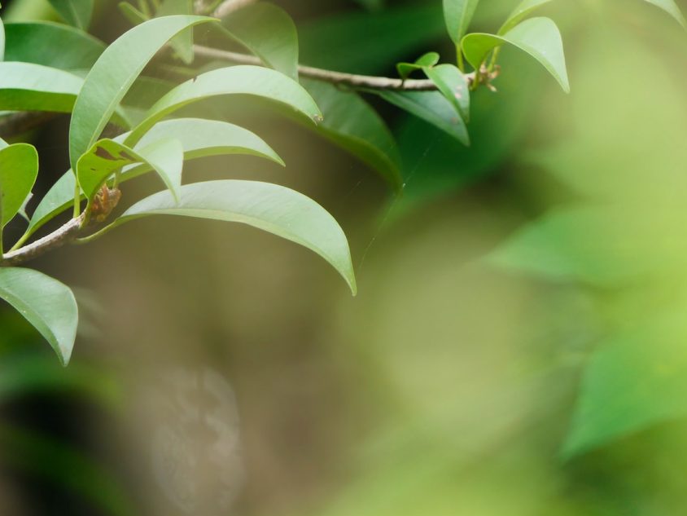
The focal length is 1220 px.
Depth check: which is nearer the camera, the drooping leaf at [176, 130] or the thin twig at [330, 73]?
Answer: The drooping leaf
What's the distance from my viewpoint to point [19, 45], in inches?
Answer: 18.1 in
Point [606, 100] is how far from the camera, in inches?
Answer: 25.3 in
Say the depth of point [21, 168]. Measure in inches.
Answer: 13.6 in
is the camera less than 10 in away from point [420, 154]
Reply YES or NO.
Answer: NO
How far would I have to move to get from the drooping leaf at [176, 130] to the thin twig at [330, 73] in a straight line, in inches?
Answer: 5.4 in
